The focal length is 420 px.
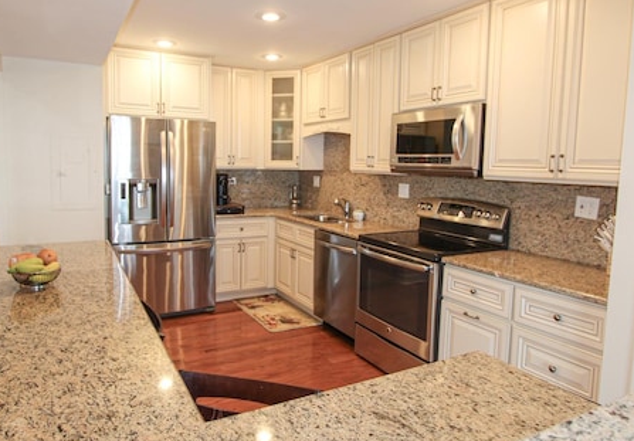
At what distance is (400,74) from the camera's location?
2971mm

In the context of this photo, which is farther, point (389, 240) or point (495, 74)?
point (389, 240)

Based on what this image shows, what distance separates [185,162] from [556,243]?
107 inches

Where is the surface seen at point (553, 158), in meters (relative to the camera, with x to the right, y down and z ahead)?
(1.15, -0.31, 2.18)

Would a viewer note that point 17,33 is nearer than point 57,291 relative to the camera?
No

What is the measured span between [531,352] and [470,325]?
0.30 meters

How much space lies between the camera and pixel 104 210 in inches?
123

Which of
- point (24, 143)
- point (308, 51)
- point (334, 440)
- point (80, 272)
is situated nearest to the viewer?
point (334, 440)

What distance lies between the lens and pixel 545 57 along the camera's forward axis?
2180 mm

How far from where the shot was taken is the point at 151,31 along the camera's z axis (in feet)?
9.64

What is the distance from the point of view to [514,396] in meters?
0.86

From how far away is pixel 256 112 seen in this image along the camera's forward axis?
4187 mm

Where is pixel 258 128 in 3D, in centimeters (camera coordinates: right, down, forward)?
(-61, -95, 420)

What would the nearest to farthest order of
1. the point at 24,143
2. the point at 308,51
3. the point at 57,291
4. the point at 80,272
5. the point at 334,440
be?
the point at 334,440 → the point at 57,291 → the point at 80,272 → the point at 24,143 → the point at 308,51

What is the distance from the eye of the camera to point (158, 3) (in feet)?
7.87

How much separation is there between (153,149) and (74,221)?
2.78 ft

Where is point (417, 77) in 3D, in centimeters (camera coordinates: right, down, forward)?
(66, -97, 285)

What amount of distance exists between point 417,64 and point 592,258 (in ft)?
5.03

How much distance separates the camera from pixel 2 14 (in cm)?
171

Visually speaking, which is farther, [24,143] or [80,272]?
[24,143]

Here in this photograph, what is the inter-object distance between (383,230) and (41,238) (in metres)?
2.50

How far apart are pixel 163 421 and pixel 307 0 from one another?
2367 millimetres

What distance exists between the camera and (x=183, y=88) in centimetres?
360
